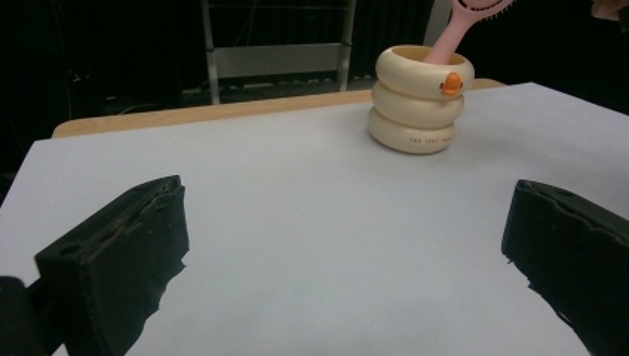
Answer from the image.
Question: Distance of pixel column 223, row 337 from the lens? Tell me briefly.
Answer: About 17.7 cm from the camera.

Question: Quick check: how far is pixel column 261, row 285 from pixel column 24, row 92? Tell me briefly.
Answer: Roughly 134.8 cm in a straight line.

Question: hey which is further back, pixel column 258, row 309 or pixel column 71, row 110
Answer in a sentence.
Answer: I think pixel column 71, row 110.

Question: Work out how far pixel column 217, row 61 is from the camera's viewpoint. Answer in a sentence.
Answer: I'd say 162.5 cm.

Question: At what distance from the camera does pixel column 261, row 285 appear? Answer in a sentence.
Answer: It's roughly 20.6 cm from the lens.

